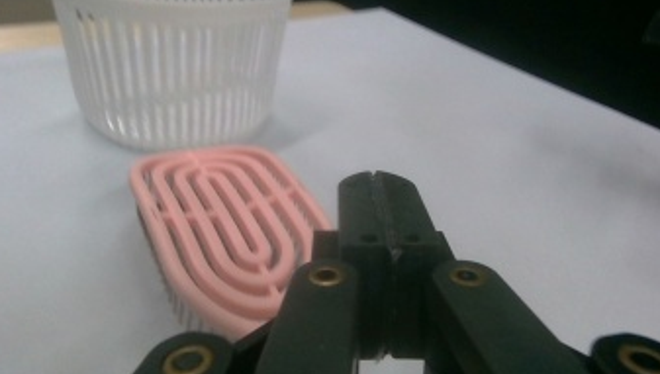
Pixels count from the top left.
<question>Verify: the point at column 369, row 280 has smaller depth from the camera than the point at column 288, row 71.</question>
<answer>yes</answer>
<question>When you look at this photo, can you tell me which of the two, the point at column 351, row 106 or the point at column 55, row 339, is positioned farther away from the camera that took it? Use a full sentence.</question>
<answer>Of the pair the point at column 351, row 106 and the point at column 55, row 339, the one farther out is the point at column 351, row 106.</answer>
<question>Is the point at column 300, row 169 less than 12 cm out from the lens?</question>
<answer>no</answer>
